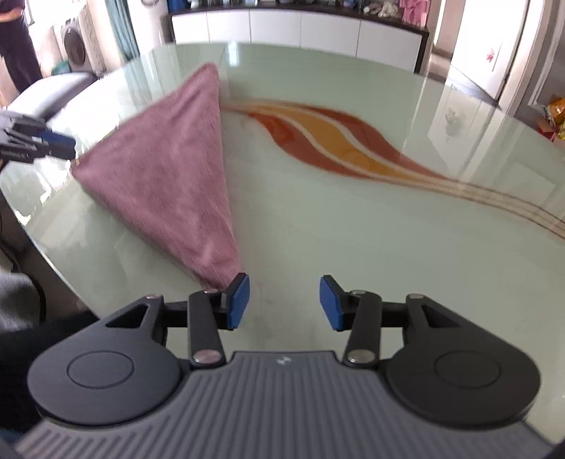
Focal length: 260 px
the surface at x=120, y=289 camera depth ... 22.2 cm
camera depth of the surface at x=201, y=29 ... 165.3 cm
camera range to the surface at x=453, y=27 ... 174.0 cm
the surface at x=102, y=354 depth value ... 5.0 cm
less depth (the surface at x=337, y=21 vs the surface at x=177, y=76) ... the surface at x=177, y=76
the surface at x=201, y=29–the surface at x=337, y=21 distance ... 111.5 cm
